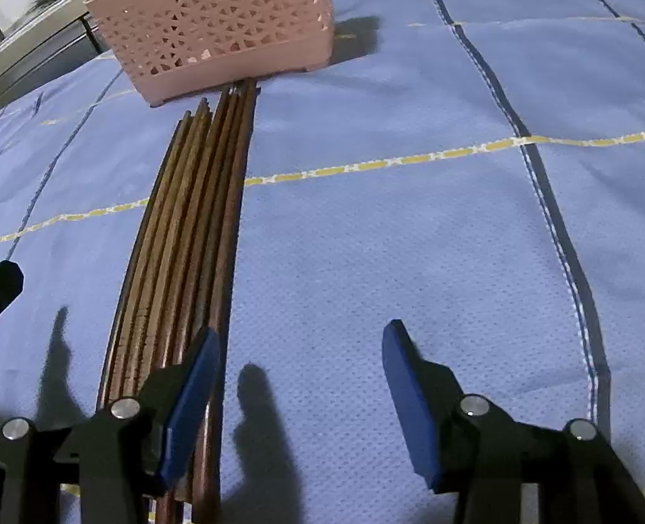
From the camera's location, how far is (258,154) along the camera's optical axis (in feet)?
0.65

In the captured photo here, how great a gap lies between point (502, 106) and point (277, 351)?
0.533 feet

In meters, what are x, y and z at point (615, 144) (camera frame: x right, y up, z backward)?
(0.148, 0.055, -0.145)

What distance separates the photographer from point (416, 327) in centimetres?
13.1

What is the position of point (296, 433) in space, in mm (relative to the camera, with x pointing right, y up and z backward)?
(-8, -58, -122)

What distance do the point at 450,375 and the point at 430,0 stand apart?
32.6 cm

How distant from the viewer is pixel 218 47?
221mm

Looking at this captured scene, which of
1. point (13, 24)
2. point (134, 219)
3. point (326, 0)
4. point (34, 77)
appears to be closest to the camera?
point (134, 219)

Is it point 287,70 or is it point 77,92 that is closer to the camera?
point 287,70

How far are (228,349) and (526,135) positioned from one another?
0.17m

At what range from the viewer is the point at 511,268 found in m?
0.13

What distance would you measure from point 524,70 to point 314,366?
0.20 meters

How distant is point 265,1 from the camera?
7.68 inches

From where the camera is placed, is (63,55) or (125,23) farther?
(63,55)

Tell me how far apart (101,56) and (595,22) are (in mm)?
556

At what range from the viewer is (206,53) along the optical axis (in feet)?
0.74

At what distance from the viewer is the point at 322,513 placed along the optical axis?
0.348ft

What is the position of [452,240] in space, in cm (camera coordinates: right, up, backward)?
(5.1, 0.8, -14.5)

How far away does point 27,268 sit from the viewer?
195 millimetres

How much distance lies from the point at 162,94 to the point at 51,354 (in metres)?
0.20

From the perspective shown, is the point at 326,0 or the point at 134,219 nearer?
the point at 134,219

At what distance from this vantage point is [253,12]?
0.663ft

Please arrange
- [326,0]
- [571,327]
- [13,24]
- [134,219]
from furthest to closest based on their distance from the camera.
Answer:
[13,24]
[326,0]
[134,219]
[571,327]
